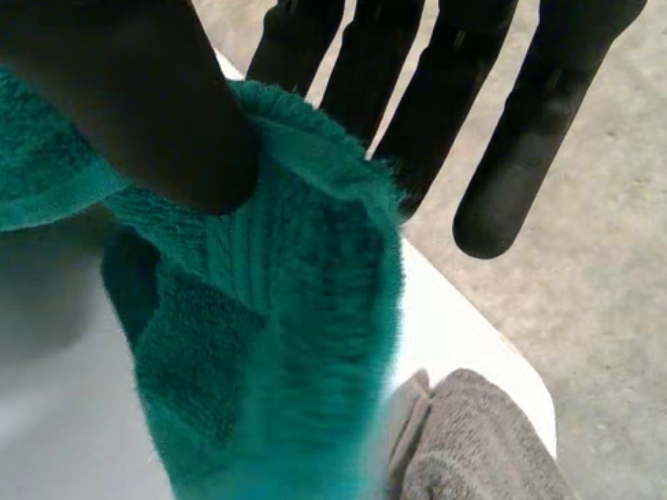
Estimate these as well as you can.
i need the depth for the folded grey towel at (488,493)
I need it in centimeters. Roughly 29.7 centimeters from the viewpoint.
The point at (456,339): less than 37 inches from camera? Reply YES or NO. YES
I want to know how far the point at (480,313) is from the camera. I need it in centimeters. I'd estimate 68.4 centimeters.
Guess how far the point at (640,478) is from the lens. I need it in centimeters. The camera is 68.6 centimeters from the point at (640,478).
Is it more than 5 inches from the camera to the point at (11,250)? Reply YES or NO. YES
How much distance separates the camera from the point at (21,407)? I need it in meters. The camera is 0.240 meters from the point at (21,407).
